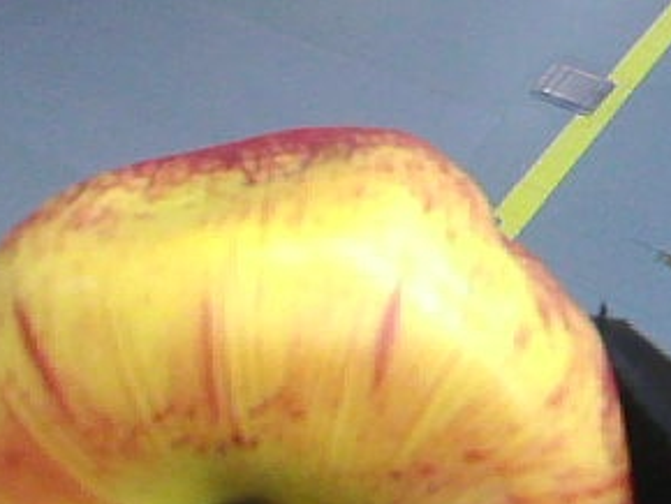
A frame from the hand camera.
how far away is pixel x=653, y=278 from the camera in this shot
1.740 m
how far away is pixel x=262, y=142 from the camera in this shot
0.107 m
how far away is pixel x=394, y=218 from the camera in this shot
0.095 m
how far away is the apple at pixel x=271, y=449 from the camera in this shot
0.092 m
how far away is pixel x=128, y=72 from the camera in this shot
2.117 m
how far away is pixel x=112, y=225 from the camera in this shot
0.096 m
